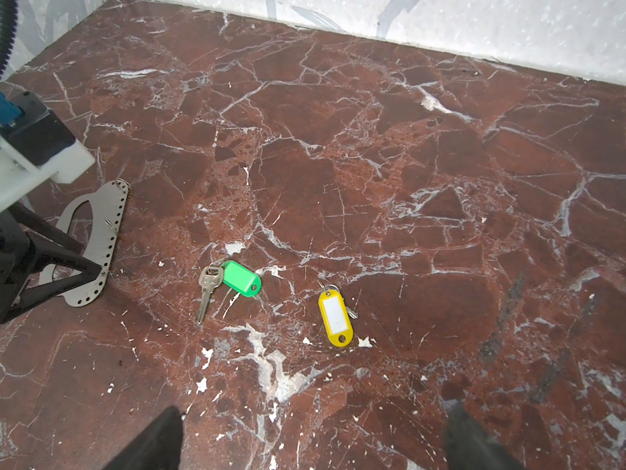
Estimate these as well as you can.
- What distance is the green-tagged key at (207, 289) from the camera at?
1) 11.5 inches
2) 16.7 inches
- 1
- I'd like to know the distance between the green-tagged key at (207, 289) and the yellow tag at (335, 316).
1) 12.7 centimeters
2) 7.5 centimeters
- 1
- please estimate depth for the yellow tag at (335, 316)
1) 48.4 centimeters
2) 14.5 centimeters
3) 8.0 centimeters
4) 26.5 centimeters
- 4
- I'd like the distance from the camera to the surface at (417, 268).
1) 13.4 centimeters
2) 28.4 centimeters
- 2
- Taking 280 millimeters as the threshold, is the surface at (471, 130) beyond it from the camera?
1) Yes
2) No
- 1
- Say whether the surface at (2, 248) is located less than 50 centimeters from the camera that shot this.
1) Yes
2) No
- 1
